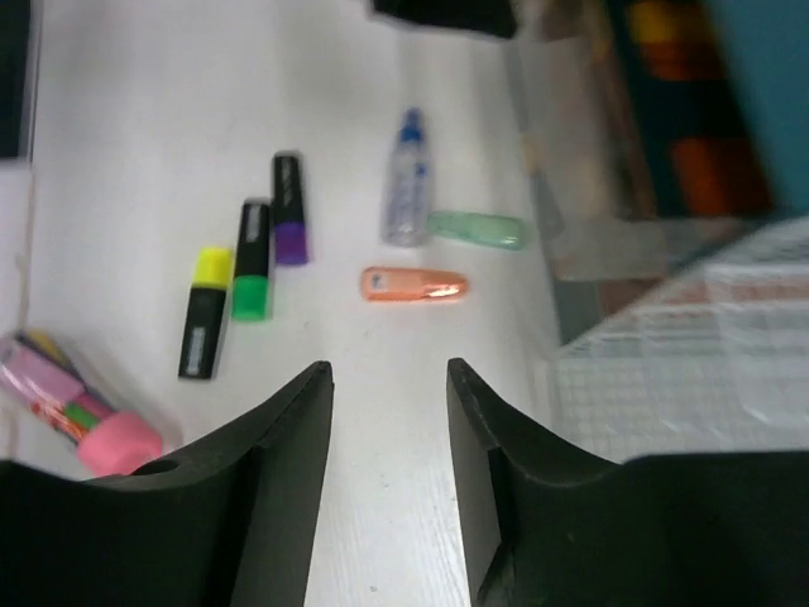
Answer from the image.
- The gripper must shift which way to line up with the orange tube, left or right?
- My answer: right.
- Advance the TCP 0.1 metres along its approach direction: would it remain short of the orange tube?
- yes
